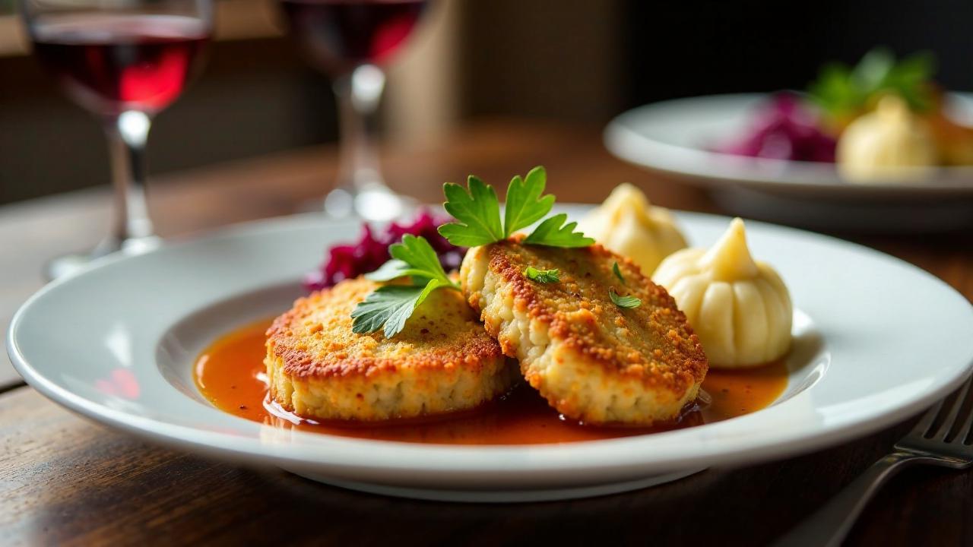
How wide does the hand have to open to take the cream-colored dumpling seen at <730, 300>?
Options: 4.5 centimeters | 3.2 centimeters
4.5 centimeters
Need the second breaded cutlet seen at <382, 363>'s length.
Options: 32.1 centimeters | 15.1 centimeters | 3.3 centimeters | 7.1 centimeters
7.1 centimeters
Kindly provide the distance between the cream-colored dumpling seen at <730, 300> and the second breaded cutlet seen at <382, 363>.
Options: 36.9 centimeters | 12.7 centimeters | 62.8 centimeters | 21.6 centimeters
12.7 centimeters
